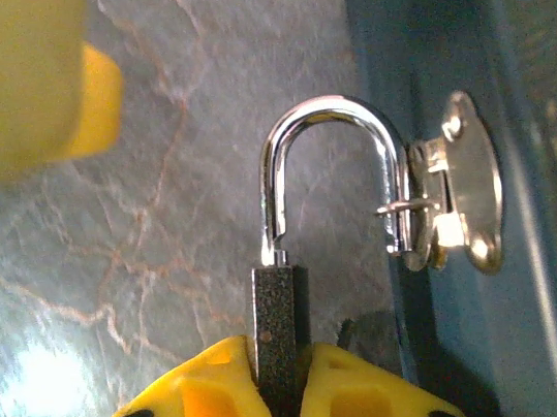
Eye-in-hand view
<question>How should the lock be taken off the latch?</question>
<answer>Ease its open end out of the loop.</answer>
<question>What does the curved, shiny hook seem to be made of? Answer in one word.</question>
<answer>Metal</answer>
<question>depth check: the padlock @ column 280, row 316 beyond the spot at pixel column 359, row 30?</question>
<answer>No.</answer>
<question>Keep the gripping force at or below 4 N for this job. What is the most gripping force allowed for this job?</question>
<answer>The most gripping force allowed is 4 N.</answer>
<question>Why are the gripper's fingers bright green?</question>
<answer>They're yellow, not green.</answer>
